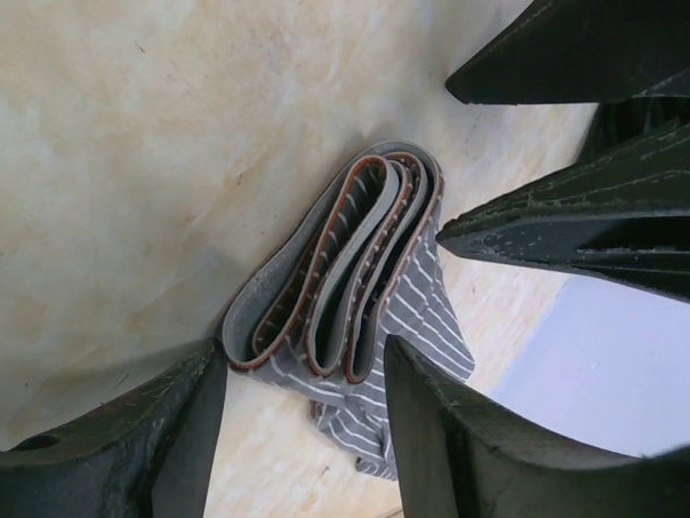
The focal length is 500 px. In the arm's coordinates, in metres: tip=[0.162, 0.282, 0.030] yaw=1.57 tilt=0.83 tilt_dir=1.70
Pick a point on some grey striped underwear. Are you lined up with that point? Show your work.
Grey striped underwear: pixel (347, 286)
Going straight down, the gripper lands at: (281, 329)
Gap right in the picture ~ 0.009 m
Gap up in the picture ~ 0.024 m
Picture right, in the arm's axes = (cos(yaw), sin(yaw)) = (cos(1.57), sin(1.57)) = (0.001, 1.000)
Picture up, in the arm's axes = (-sin(yaw), cos(yaw)) = (-1.000, 0.001)
Move = gap right * picture right + gap up * picture up = 0.009 * (0.001, 1.000) + 0.024 * (-1.000, 0.001) = (-0.024, 0.009) m
Target = tip + move = (0.162, 0.282) + (-0.024, 0.009) = (0.138, 0.291) m
Distance to move = sqrt((-0.024)**2 + 0.009**2) = 0.026 m
Lined up (within 0.02 m)? 0.026 >= 0.02, so no
